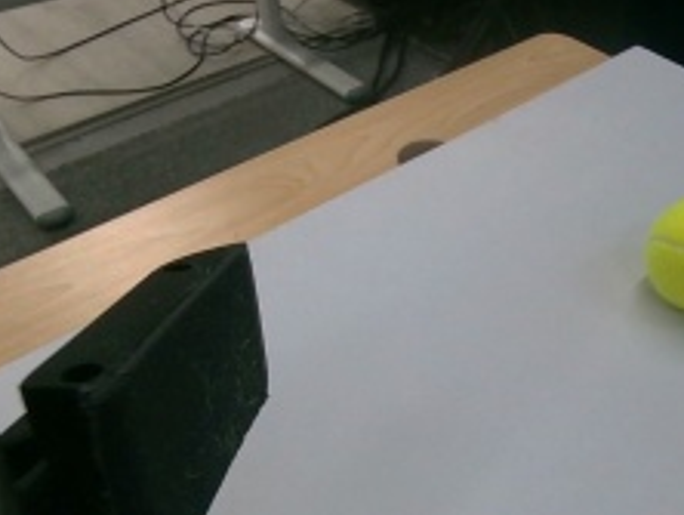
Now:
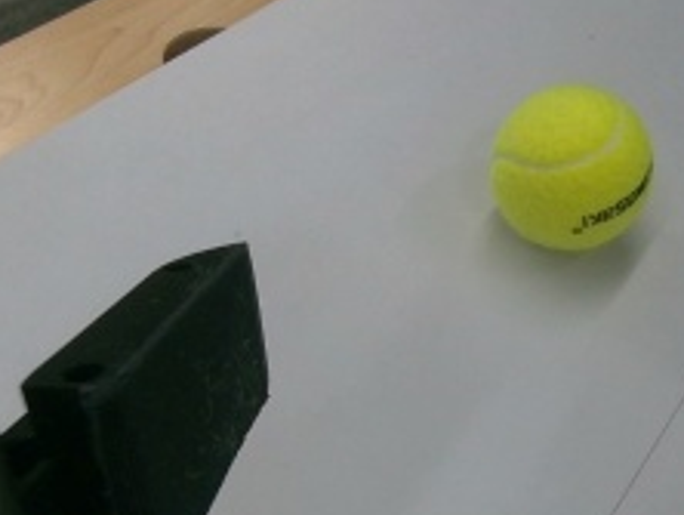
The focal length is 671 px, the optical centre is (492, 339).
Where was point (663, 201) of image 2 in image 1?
out of view
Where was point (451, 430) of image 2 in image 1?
[610, 421]
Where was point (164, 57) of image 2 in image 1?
[398, 160]
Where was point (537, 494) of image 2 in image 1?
[671, 471]
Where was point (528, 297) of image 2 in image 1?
[665, 341]
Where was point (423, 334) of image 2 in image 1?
[590, 357]
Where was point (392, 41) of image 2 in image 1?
[566, 158]
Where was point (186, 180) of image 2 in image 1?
[424, 240]
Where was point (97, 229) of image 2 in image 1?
[366, 266]
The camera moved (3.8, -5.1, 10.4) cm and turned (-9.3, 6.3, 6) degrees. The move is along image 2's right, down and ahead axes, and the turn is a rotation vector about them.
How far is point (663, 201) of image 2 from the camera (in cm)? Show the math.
Match in image 1: out of view, so can't triangulate
Estimated depth ≈ 32.1 cm
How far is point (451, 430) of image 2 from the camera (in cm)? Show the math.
Match in image 1: (610, 421)
Lens distortion: small
With the camera's turn undone = (610, 421) rotated by (9.3, -6.3, -6) degrees = (537, 303)
Parallax in y = 303 - 430 = -127 px
Pixels from centre = 303 - 339 = -36 px
Depth = (focal length * move down - pixels from centre * move ahead) / parallax = (671 * (-5.1) - (-36) * 10.4) / (-127) = (-3422.1 - (-374.4)) / (-127) = -3047.7 / (-127) = 24.0 cm
